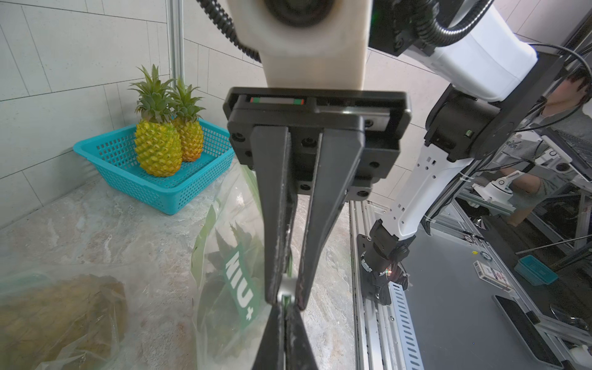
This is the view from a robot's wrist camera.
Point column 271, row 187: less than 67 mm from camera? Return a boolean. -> False
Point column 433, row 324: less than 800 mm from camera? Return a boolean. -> True
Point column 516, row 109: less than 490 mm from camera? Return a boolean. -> True
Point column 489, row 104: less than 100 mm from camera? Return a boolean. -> False
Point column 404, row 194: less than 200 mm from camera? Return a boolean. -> False
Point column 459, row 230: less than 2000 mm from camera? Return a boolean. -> True
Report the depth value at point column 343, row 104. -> It's about 115 mm away.
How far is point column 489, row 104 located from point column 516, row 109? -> The distance is about 29 mm.
